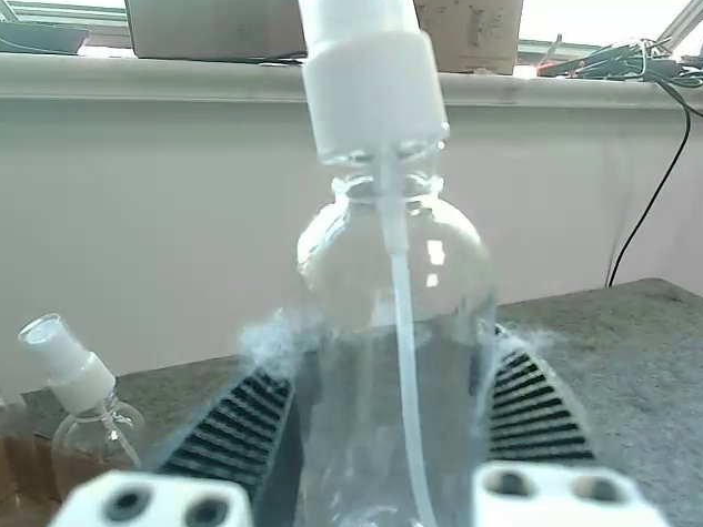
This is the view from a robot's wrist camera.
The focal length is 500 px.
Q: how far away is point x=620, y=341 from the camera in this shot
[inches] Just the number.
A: 20.6
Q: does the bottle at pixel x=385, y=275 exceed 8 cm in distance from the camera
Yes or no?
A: Yes.
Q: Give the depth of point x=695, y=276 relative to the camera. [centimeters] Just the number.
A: 69.1
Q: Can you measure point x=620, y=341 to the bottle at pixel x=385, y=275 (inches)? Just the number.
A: 19.9
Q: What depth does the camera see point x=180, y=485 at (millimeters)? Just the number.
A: 79
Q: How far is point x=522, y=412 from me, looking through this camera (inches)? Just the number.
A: 3.7
